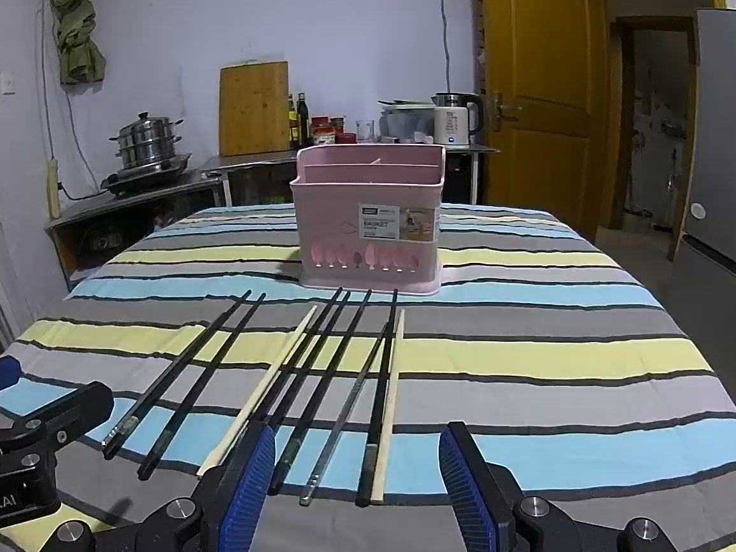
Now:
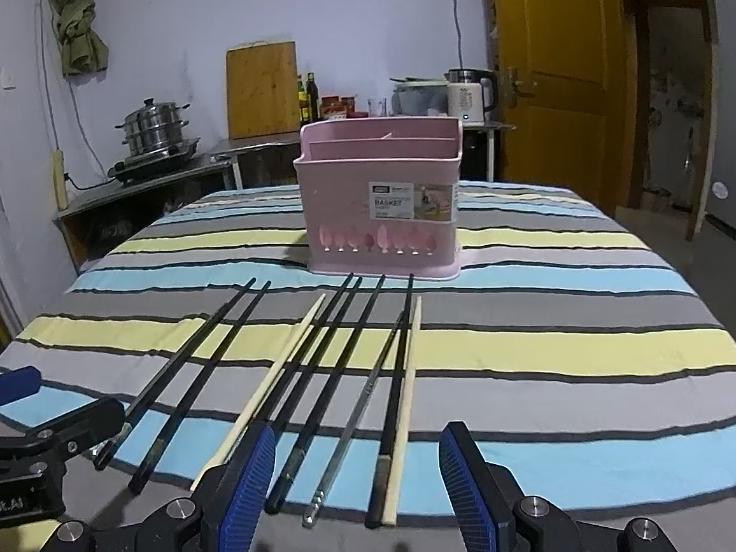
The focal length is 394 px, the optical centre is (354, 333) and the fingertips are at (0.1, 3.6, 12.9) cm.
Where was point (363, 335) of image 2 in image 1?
[352, 342]
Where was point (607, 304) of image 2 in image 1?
[577, 317]
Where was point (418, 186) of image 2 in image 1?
[403, 209]
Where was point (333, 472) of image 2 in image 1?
[326, 458]
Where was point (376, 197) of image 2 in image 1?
[365, 218]
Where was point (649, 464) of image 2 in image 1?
[611, 454]
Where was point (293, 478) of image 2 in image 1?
[291, 463]
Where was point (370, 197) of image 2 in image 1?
[360, 218]
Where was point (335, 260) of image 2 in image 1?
[326, 275]
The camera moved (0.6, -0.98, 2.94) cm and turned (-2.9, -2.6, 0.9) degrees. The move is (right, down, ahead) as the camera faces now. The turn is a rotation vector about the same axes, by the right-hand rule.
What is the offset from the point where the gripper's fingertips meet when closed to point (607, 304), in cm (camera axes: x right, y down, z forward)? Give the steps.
Match in image 1: (577, 317)
Lens distortion: too large to triangulate
Depth ~ 28.1 cm
Right of the camera ~ 21.4 cm
Down from the camera ~ -2.4 cm
From the fingertips = (right, down, depth) - fingertips = (21.4, -2.4, 28.1) - (0.1, 3.6, 12.9) = (21.3, -6.0, 15.2) cm
Is that point where the fingertips would close? no
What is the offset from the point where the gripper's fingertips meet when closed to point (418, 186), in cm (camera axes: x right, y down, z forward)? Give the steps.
Match in image 1: (403, 209)
Lens distortion: small
Corrected for the turn = (403, 209) rotated by (2.9, 2.6, -0.9) degrees = (420, 185)
Disparity in x = 420 - 418 = 2 px, too small to triangulate
Depth ~ 30.3 cm
Right of the camera ~ 5.3 cm
Down from the camera ~ -12.0 cm
From the fingertips = (right, down, depth) - fingertips = (5.3, -12.0, 30.3) - (0.1, 3.6, 12.9) = (5.2, -15.6, 17.4) cm
Is that point where the fingertips would close? no
